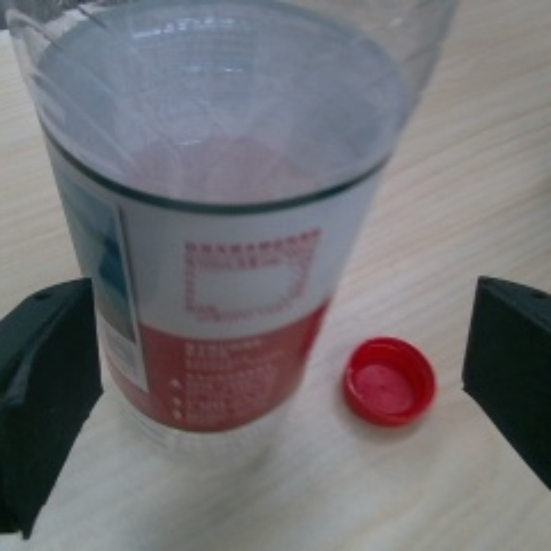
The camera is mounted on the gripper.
How broad is the red round lid at <386, 382>? No need to be exact. Tell me briefly.
Answer: About 3cm.
